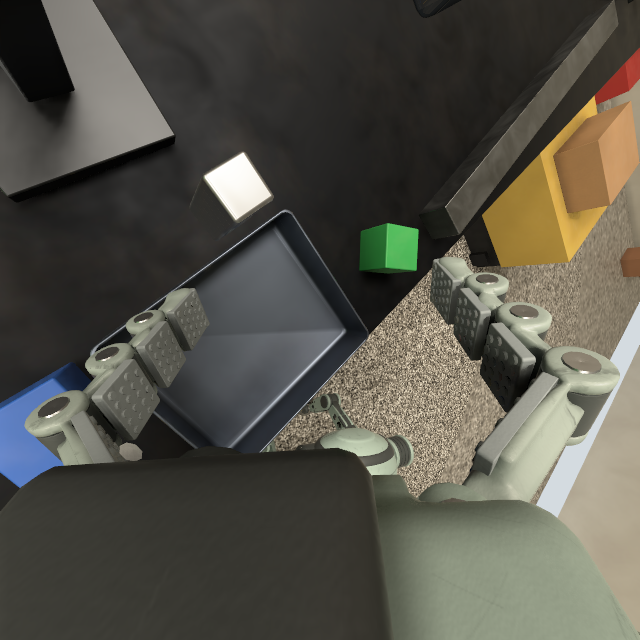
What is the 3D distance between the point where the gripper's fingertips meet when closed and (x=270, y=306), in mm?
205

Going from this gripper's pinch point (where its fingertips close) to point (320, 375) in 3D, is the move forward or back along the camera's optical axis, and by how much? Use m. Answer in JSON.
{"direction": "forward", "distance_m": 0.205}

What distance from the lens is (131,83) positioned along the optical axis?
25.3cm

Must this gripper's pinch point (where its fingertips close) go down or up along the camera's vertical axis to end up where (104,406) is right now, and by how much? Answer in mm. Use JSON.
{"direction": "down", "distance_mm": 40}

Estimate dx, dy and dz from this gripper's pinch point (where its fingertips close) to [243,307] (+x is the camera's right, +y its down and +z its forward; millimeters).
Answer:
(-83, -1, 182)

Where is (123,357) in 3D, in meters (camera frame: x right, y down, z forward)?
(-0.069, 0.013, 0.104)

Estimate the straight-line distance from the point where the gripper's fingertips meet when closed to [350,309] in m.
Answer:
0.21

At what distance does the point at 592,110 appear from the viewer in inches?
55.64

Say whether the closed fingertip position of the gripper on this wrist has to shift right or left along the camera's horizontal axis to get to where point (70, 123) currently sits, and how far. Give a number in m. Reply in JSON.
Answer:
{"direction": "left", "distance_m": 0.197}

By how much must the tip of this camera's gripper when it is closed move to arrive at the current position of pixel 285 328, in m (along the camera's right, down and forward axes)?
(-0.039, 0.024, 0.210)

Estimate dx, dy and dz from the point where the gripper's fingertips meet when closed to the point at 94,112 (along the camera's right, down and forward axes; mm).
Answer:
(-183, -158, 94)

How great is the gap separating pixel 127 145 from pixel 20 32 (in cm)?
8.5

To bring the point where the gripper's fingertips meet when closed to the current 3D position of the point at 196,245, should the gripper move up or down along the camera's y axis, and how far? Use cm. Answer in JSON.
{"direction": "up", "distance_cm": 6.4}

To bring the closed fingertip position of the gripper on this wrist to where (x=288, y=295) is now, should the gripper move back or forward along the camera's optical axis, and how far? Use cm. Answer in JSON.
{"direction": "forward", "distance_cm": 20.8}

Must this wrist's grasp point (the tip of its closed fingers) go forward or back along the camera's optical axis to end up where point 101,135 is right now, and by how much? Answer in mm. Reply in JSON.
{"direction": "forward", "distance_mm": 97}

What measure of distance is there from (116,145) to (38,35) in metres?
0.08

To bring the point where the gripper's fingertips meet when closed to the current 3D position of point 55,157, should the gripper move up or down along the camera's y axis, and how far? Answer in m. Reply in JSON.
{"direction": "up", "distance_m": 0.116}

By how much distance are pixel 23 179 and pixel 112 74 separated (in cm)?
11.4

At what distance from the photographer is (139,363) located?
11.1 cm

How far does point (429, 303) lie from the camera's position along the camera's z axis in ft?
5.52
